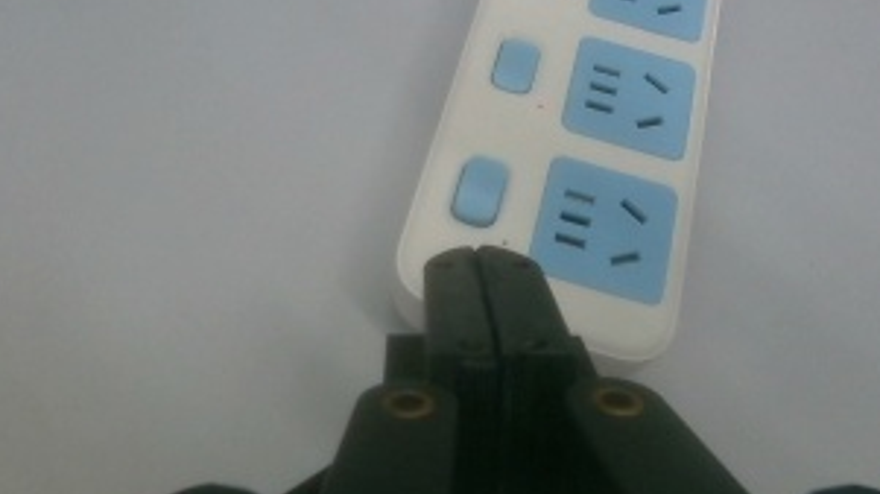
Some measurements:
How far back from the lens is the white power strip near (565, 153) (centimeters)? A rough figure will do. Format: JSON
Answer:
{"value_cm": 17}
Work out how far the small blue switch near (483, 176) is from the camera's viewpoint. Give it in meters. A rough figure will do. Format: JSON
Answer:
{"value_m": 0.17}
